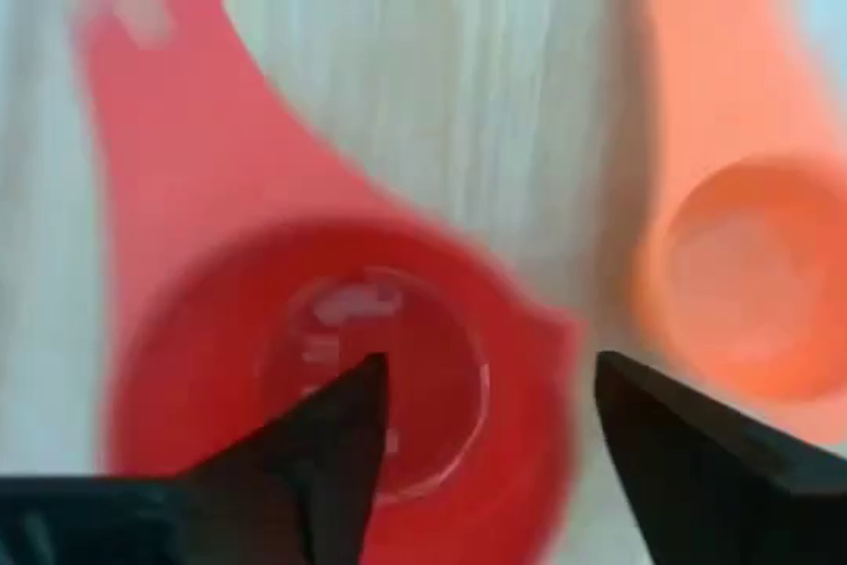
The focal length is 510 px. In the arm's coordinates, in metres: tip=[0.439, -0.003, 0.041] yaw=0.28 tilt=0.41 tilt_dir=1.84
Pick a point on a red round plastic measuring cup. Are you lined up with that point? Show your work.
Red round plastic measuring cup: pixel (436, 364)
Going straight down, the gripper lands at: (477, 356)
Offset right in the image ≈ -0.012 m
Offset up in the image ≈ -0.002 m
Image right, in the arm's axes = (cos(yaw), sin(yaw)) = (cos(0.28), sin(0.28)) = (0.961, 0.276)
Image up, in the arm's axes = (-sin(yaw), cos(yaw)) = (-0.276, 0.961)
Move = offset right × image right + offset up × image up = -0.012 × (0.961, 0.276) + (-0.002) × (-0.276, 0.961) = (-0.011, -0.005) m
New position = tip + move = (0.439, -0.003) + (-0.011, -0.005) = (0.428, -0.008) m
Length of the move = √((-0.011)² + (-0.005)²) = 0.012 m
Lined up (within 0.02 m)? 0.012 < 0.02, so yes
